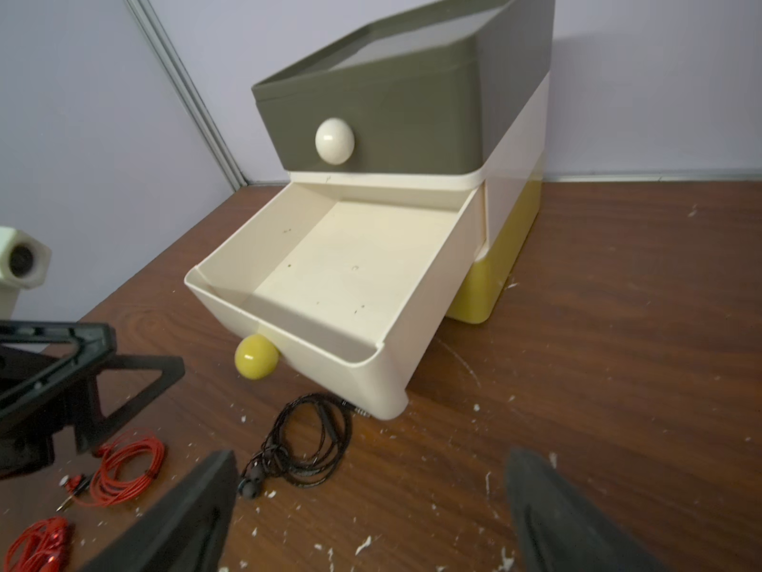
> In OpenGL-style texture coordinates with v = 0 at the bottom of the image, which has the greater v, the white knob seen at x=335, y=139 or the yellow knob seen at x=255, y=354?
the white knob
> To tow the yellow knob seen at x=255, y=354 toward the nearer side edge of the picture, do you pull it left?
yes
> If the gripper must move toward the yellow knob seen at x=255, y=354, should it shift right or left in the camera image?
left
